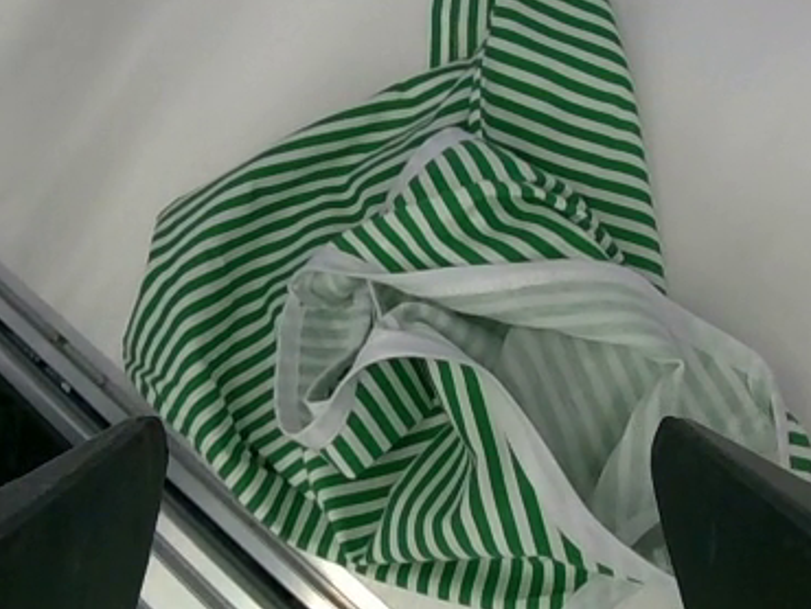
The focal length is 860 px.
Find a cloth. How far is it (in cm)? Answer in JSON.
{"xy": [410, 331], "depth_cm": 32.3}
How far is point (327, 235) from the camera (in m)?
0.409
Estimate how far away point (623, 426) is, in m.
0.330
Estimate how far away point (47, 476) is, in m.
0.116
